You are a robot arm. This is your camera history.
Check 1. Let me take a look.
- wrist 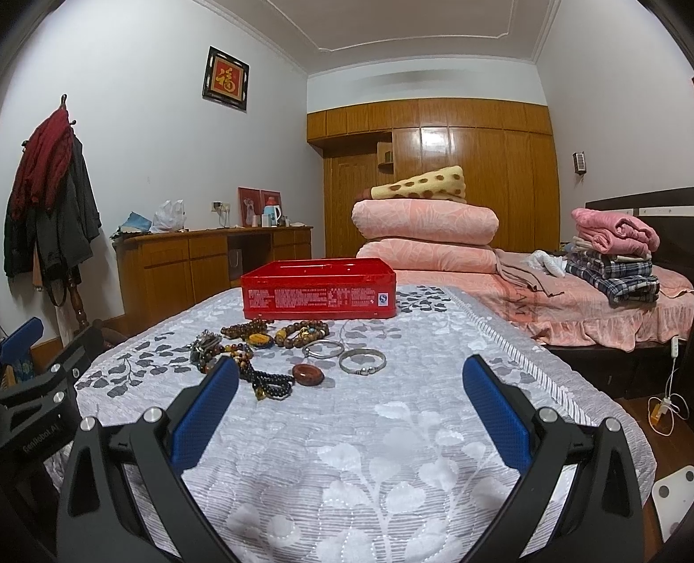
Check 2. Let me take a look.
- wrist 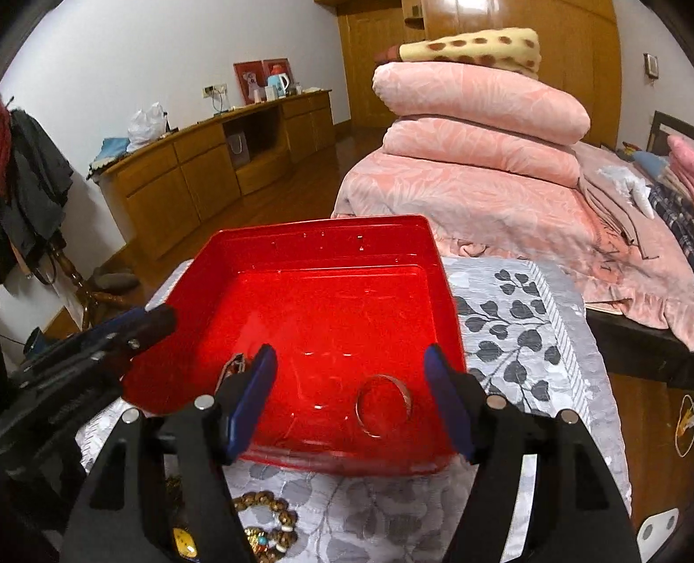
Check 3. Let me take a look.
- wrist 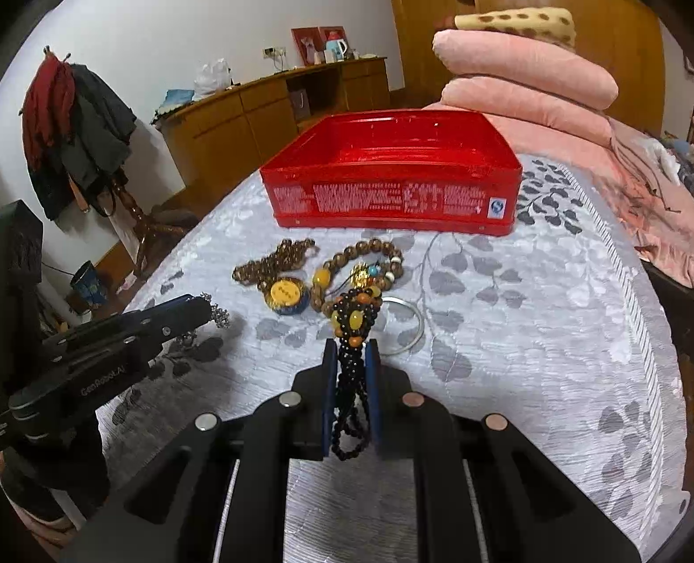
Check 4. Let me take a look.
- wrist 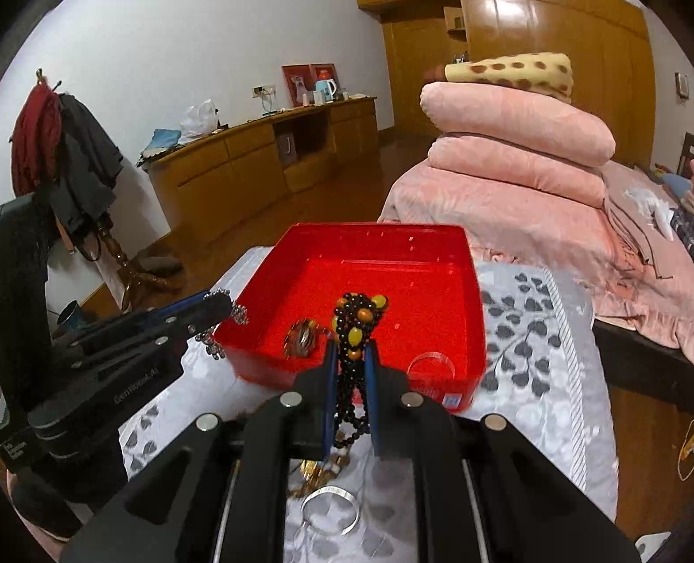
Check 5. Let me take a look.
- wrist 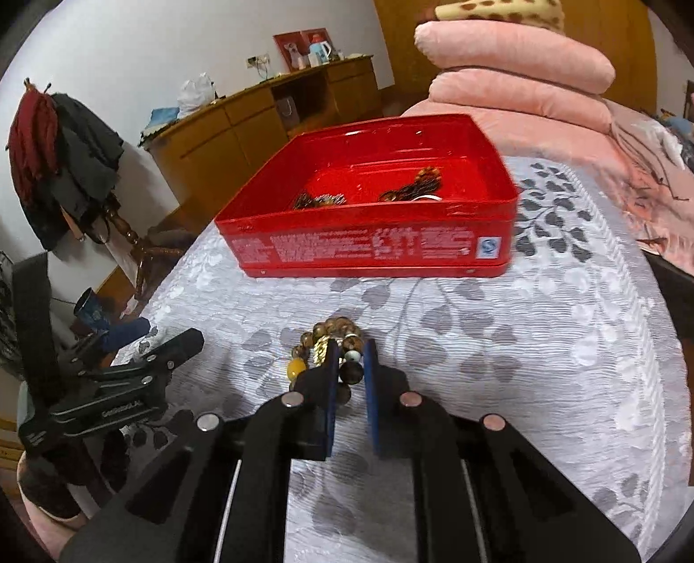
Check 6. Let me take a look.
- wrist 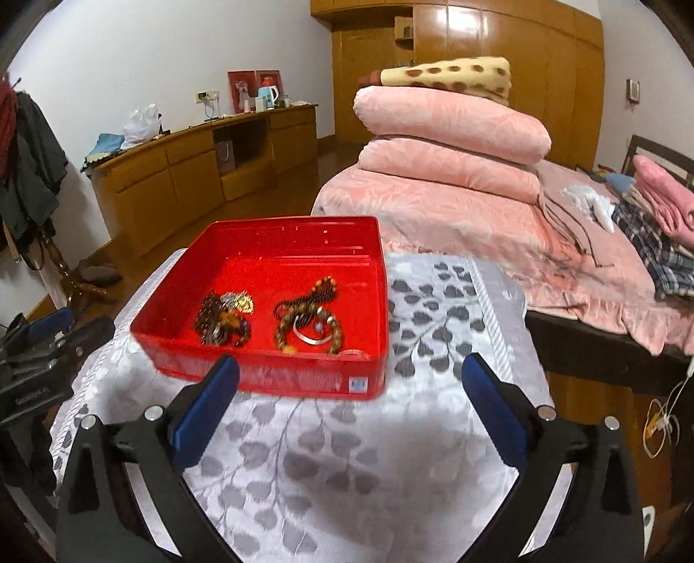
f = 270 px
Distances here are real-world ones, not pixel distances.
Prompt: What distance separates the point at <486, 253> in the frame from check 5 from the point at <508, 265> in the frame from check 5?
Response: 3 centimeters or so.

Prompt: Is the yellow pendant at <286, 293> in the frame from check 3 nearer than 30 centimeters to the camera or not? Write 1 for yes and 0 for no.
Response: 1

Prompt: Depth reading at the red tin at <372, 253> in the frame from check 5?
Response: The red tin at <372, 253> in the frame from check 5 sits about 20 centimeters away.

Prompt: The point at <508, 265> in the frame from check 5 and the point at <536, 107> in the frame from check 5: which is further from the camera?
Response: The point at <536, 107> in the frame from check 5, by depth.

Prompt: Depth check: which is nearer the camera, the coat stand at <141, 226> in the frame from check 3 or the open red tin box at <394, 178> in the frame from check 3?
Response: That would be the open red tin box.

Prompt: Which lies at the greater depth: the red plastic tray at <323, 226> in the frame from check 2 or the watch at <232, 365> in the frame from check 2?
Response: The red plastic tray is farther.

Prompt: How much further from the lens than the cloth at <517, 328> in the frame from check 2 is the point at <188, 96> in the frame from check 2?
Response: 119 centimeters.

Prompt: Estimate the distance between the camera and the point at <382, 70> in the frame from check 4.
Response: Maybe 285 centimeters.

